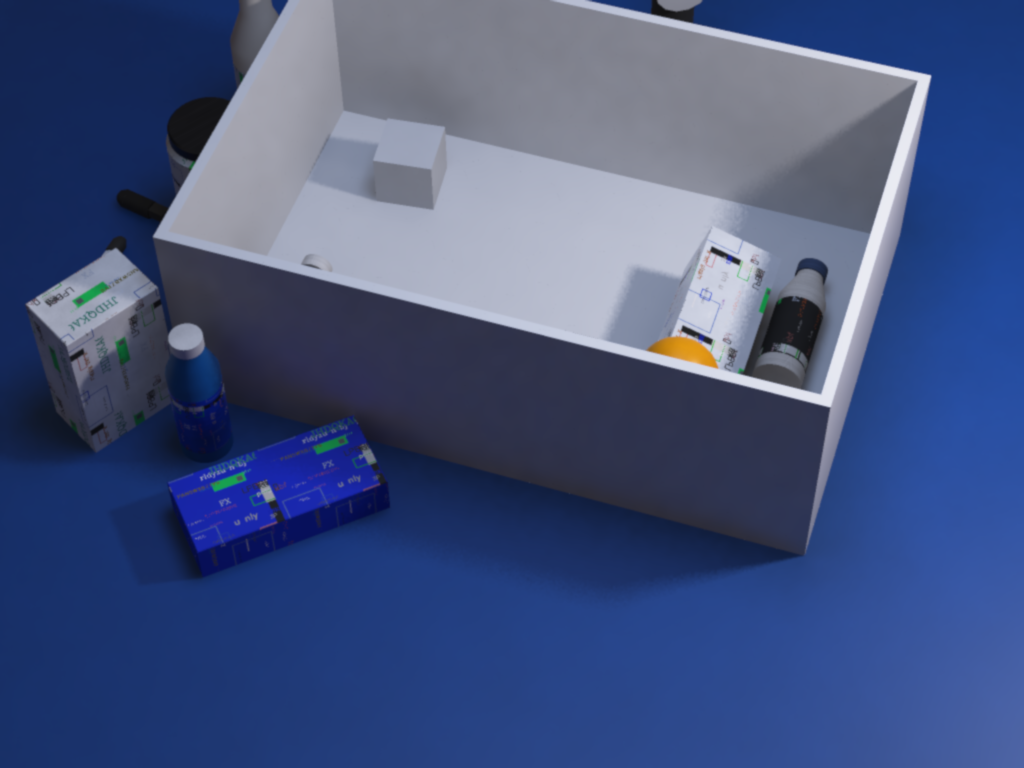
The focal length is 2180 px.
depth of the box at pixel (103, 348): 6.3 feet.
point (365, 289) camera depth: 6.1 feet.
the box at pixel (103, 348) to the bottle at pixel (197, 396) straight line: 0.3 feet.
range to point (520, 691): 6.1 feet.
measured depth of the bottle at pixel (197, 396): 6.3 feet.
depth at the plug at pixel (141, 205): 7.2 feet.
